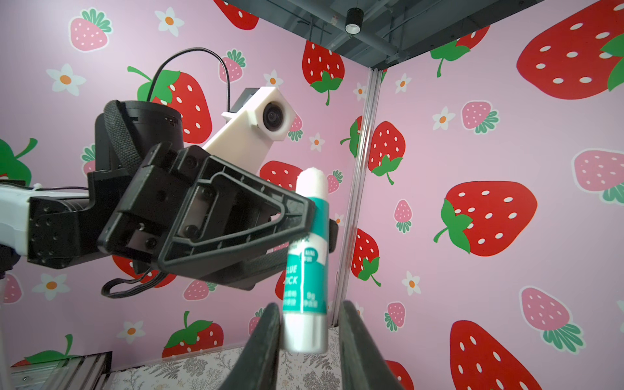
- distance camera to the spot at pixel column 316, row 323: 8.9 centimeters
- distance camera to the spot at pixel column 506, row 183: 48.0 centimeters
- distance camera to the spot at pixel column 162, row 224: 13.4 centimeters
